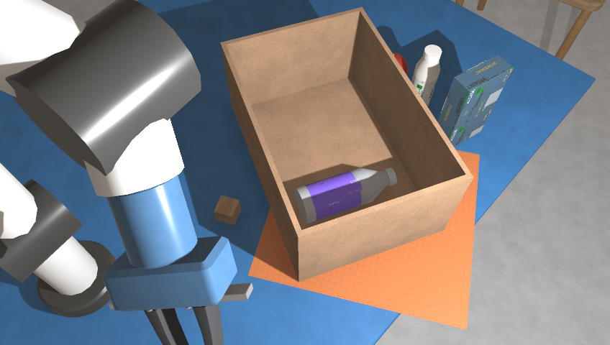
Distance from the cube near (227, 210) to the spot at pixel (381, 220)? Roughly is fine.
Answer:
about 264 mm
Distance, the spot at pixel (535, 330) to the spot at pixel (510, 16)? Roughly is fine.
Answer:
about 1338 mm
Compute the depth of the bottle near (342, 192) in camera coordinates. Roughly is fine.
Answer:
about 788 mm
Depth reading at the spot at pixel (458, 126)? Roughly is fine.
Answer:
about 845 mm
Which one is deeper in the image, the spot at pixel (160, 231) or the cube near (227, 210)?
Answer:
the cube near (227, 210)
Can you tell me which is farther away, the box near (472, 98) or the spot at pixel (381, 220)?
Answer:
the box near (472, 98)
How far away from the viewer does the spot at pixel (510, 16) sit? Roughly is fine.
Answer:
about 2085 mm
